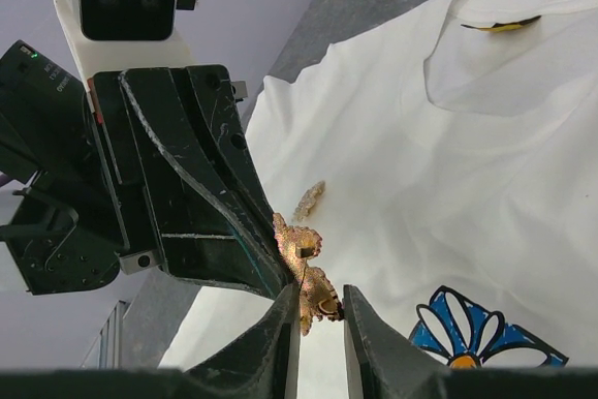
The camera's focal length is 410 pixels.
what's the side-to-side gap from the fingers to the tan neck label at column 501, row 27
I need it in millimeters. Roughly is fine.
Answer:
right 118
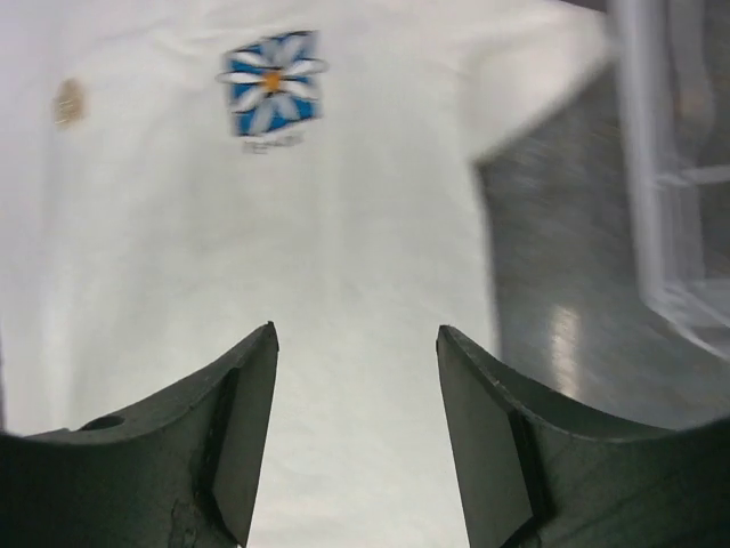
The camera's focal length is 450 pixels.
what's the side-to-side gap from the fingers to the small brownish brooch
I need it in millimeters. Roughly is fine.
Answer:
left 269
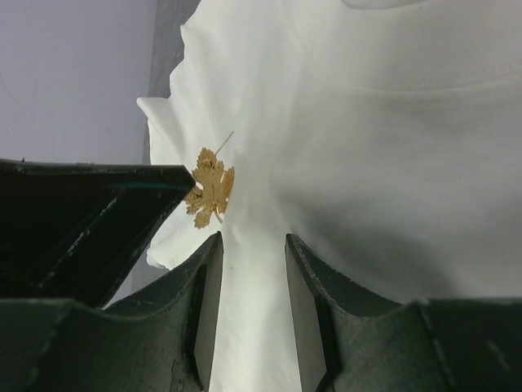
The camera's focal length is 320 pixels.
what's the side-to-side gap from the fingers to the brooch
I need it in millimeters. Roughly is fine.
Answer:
left 24
